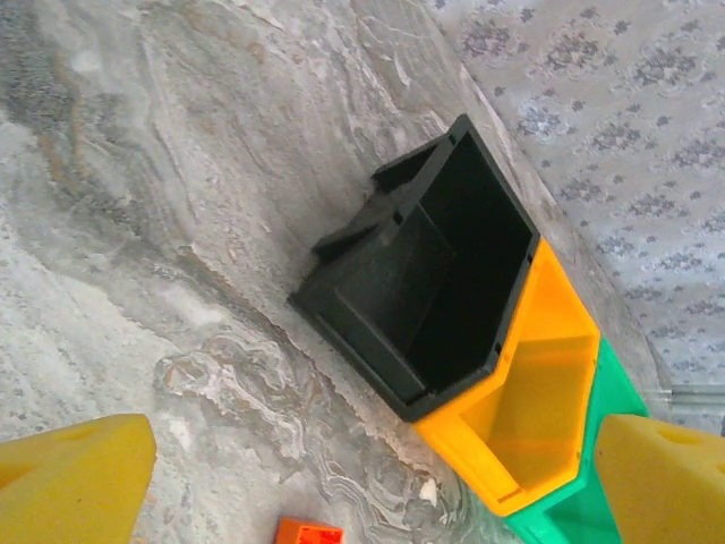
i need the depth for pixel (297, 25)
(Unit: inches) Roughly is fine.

13 in

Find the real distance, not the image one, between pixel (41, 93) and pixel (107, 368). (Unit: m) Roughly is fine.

0.13 m

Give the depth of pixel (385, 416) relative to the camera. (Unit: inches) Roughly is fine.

13 in

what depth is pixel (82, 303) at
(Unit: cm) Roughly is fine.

21 cm

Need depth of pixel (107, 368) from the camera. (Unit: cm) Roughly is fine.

21 cm

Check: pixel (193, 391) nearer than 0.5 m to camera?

Yep

